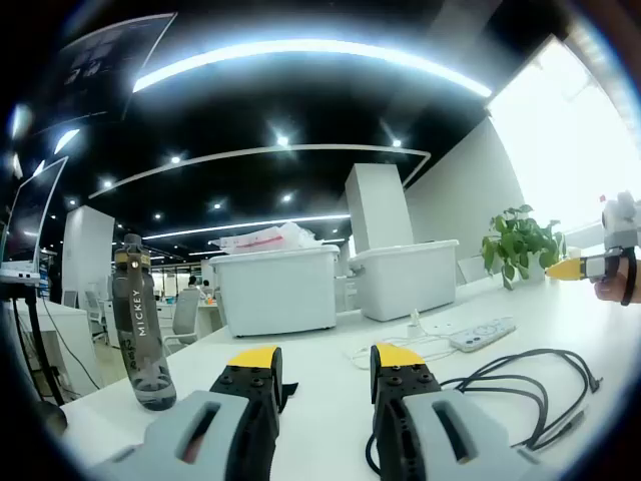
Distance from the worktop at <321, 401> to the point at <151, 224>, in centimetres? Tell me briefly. Going straight from the point at <151, 224> to the worktop at <321, 401> covers 607.0 centimetres.
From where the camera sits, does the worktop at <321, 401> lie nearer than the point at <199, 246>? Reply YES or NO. YES
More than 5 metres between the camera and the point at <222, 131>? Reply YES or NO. NO
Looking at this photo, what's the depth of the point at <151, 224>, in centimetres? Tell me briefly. In this image, the depth of the point at <151, 224> is roughly 410.7 centimetres.
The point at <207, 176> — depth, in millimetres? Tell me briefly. Relative to the camera, the point at <207, 176> sits at a depth of 3238 millimetres.
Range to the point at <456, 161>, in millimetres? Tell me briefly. The depth of the point at <456, 161> is 2758 millimetres.
